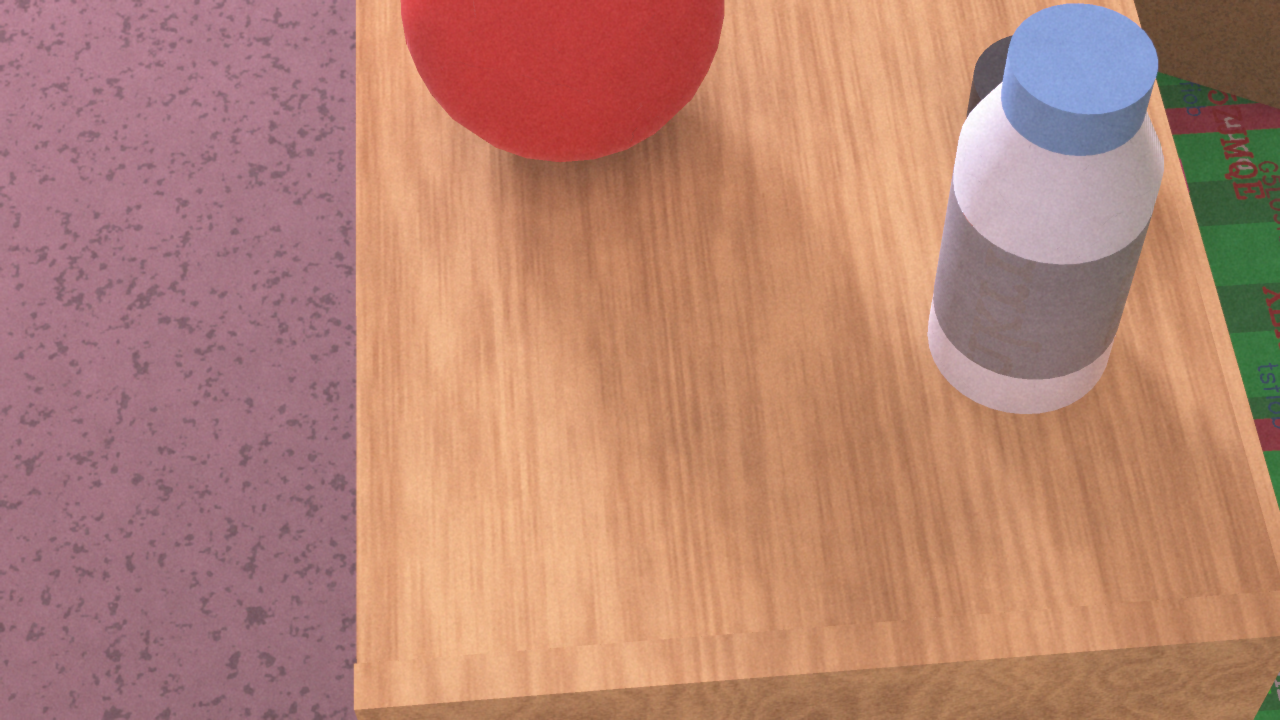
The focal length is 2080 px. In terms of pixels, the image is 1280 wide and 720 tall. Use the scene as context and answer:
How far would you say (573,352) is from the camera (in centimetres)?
50.5

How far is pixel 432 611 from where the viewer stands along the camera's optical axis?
466 millimetres

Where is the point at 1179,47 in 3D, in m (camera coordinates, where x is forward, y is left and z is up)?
(0.891, -0.231, 0.134)

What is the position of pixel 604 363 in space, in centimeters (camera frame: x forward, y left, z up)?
(50.3, 0.9, -0.1)

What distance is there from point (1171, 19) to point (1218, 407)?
42.7 cm

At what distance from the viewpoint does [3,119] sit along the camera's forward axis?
180.7 centimetres

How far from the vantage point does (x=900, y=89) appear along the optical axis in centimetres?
54.9

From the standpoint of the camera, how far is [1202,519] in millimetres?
475

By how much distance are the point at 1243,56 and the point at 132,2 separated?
1246 millimetres

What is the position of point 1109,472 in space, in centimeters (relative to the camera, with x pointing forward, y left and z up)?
(48.3, -10.9, -2.6)

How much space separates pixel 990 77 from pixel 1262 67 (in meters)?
0.394

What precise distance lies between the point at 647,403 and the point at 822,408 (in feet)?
0.137

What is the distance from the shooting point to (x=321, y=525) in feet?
5.168

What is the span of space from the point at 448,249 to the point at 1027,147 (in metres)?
0.160

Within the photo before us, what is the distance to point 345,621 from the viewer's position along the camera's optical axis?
1.530 meters

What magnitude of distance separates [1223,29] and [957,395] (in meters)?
0.438

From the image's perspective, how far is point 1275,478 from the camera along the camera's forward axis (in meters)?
0.795

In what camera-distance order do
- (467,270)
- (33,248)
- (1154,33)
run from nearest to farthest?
(467,270) → (1154,33) → (33,248)

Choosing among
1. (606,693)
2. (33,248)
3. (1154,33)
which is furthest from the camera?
(33,248)

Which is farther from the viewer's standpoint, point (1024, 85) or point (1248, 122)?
point (1248, 122)

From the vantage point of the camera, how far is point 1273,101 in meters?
0.892

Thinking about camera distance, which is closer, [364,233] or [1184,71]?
[364,233]
